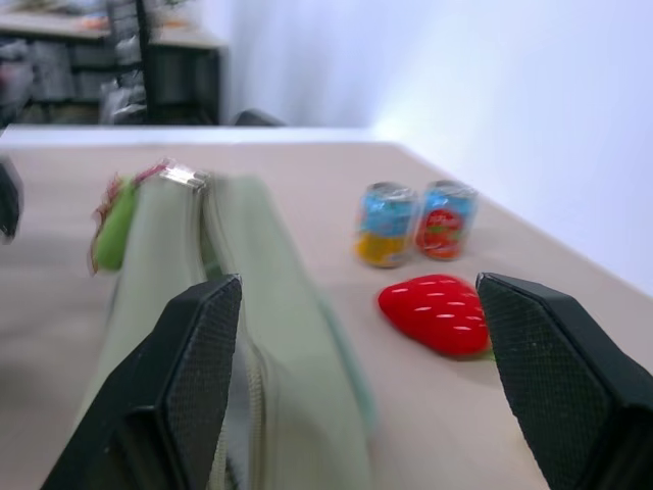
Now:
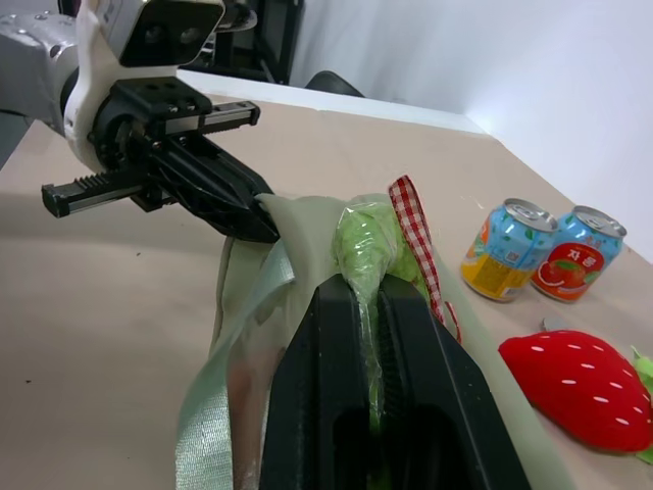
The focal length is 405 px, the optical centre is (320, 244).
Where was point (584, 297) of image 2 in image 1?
[462, 254]
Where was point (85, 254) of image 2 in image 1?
[25, 282]
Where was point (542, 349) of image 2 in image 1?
[404, 290]
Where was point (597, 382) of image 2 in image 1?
[443, 304]
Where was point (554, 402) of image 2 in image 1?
[420, 328]
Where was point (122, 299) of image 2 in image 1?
[60, 310]
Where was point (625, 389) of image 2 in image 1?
[466, 305]
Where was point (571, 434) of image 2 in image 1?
[438, 350]
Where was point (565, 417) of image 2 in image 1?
[430, 337]
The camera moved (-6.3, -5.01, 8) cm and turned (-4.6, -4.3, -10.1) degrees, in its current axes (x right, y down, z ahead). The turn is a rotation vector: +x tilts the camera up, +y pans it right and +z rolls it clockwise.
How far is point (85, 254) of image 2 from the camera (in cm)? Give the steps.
In image 1: (25, 282)
Lens distortion: small
Corrected for the turn = (25, 282) rotated by (4.6, 4.3, 10.1) degrees = (70, 201)
Disparity in y = 201 - 254 = -53 px
Pixels from centre = 201 - 244 = -43 px
Depth = (focal length * move down - pixels from centre * move ahead) / disparity = (405 * (-5.01) - (-43) * 8) / (-53) = (-2029.05 - (-344)) / (-53) = -1685.05 / (-53) = 31.8 cm
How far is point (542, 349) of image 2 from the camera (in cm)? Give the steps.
In image 1: (404, 290)
Lens distortion: small
Corrected for the turn = (404, 290) rotated by (4.6, 4.3, 10.1) degrees = (429, 275)
Disparity in x = 429 - 542 = -113 px
Pixels from centre = 429 - 320 = 109 px
Depth = (focal length * move right - pixels from centre * move ahead) / disparity = (405 * (-6.3) - 109 * 8) / (-113) = (-2551.5 - 872) / (-113) = -3423.5 / (-113) = 30.3 cm
